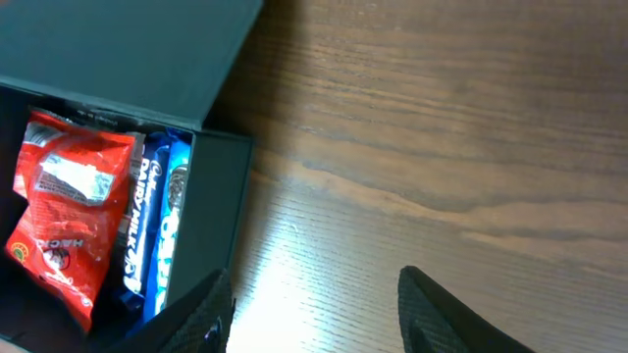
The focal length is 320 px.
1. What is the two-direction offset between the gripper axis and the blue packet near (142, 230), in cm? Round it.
13cm to the left, 7cm down
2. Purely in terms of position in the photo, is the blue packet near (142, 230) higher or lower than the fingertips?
higher
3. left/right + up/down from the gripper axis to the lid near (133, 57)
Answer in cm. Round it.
12cm to the left, 6cm up
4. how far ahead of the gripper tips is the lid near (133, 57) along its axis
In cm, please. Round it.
15cm
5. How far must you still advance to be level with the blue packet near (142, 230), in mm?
132mm
